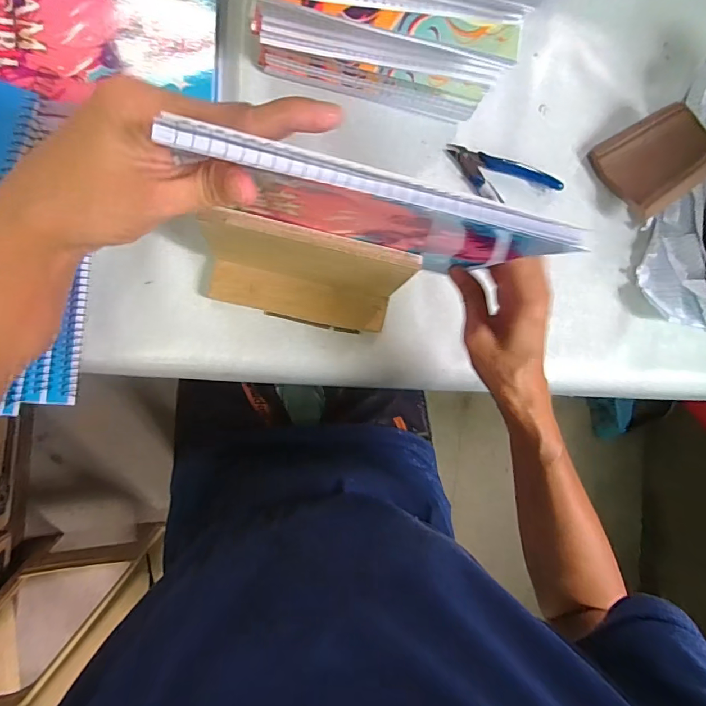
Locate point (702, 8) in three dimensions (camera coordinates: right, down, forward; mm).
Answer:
(383, -378, 477)

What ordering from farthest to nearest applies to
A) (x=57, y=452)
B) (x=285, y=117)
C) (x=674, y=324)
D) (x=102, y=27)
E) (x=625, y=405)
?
1. (x=625, y=405)
2. (x=57, y=452)
3. (x=674, y=324)
4. (x=102, y=27)
5. (x=285, y=117)

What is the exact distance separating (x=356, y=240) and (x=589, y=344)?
296 mm

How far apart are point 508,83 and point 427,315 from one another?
0.859 feet

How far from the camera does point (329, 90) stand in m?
0.413

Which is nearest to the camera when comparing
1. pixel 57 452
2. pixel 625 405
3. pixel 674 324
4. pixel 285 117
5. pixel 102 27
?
pixel 285 117

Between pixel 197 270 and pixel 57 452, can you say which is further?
pixel 57 452

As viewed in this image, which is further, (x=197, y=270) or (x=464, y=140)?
(x=464, y=140)

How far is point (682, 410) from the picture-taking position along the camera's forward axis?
1.315 m

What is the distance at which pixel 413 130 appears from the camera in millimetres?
429

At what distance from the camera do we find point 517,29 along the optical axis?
318 millimetres

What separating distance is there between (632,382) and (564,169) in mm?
234

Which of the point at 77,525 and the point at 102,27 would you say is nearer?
the point at 102,27

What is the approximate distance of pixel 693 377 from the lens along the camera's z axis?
18.71 inches

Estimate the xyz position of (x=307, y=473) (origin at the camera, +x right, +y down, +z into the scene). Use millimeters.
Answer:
(-47, 125, 452)

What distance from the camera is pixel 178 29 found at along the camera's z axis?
0.374 metres

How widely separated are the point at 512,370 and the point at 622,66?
1.306 feet

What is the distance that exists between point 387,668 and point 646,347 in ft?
1.376

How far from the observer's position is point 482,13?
11.84 inches

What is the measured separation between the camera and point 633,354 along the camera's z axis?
45.9 cm

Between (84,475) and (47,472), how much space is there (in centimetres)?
8.4

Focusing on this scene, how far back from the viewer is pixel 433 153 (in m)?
0.428

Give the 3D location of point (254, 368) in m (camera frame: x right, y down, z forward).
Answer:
(-0.090, 0.014, 0.397)
